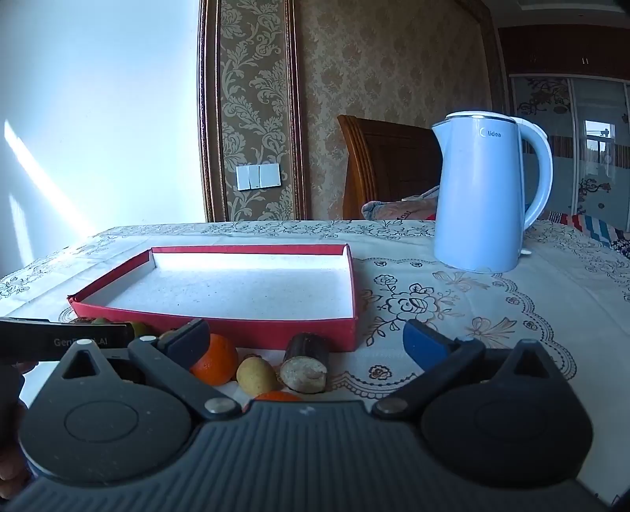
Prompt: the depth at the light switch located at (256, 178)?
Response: Approximately 42.0 in.

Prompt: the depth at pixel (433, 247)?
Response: Approximately 19.0 in.

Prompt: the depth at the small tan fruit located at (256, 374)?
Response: Approximately 7.4 in.

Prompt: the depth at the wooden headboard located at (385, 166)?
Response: Approximately 52.0 in.

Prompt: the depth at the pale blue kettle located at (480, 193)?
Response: Approximately 14.0 in.

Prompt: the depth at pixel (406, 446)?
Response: Approximately 1.7 in.

